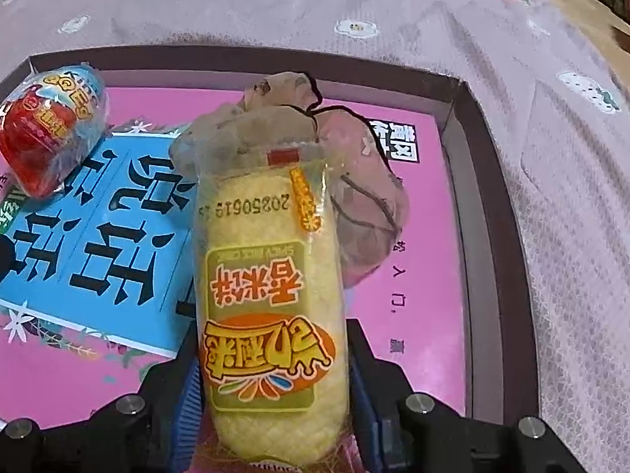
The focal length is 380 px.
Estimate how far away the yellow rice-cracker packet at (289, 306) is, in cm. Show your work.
Real span ~ 3.8 cm
Endpoints: (198, 313), (343, 302)
Span in the image = sqrt((343 - 198)**2 + (313 - 302)**2) = 145 px
Distance = focal length * real span / span in the image = 380 * 3.8 / 145 = 10.0 cm
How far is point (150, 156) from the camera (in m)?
0.192
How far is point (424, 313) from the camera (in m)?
0.140
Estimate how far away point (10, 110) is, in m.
0.150
